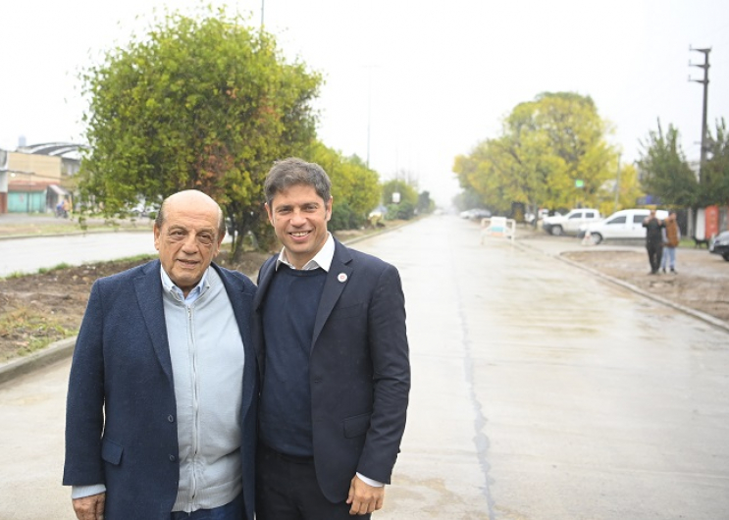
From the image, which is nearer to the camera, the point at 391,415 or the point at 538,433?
the point at 391,415

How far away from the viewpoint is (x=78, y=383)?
2.61 meters

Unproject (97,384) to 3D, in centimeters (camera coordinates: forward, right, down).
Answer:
(263, -91, 42)

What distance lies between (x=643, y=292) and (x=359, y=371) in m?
16.2

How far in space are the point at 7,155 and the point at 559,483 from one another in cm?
6450

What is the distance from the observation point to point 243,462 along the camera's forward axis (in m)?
2.72

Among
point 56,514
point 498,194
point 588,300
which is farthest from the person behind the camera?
point 498,194

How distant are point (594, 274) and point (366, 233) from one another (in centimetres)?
2399

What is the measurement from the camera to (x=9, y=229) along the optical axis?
3428 centimetres

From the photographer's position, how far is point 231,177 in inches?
625

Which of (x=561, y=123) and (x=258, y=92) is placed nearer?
(x=258, y=92)

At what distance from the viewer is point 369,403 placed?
279 cm

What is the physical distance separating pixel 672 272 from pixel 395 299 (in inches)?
852

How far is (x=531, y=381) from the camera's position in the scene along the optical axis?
8.25 meters

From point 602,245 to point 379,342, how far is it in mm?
38256

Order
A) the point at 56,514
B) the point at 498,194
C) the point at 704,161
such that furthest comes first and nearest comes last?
the point at 498,194 → the point at 704,161 → the point at 56,514

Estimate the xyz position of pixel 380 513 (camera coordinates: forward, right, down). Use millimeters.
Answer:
(4609, 94, 1519)

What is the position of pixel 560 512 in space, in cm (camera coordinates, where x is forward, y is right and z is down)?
(466, 119, 153)

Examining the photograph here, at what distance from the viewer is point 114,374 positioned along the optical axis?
2600mm

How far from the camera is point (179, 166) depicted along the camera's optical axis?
15398 mm

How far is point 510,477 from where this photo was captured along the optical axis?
528cm

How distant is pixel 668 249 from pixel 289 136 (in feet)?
37.8
